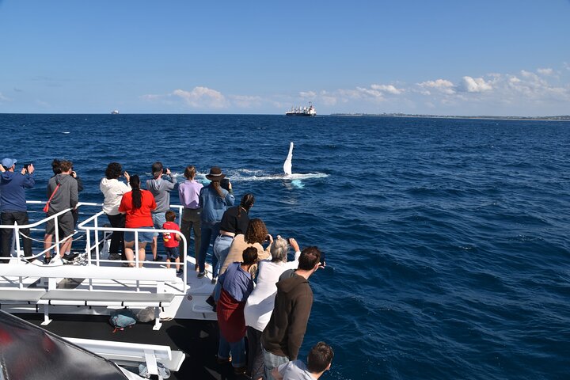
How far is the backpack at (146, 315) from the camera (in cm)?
703.9
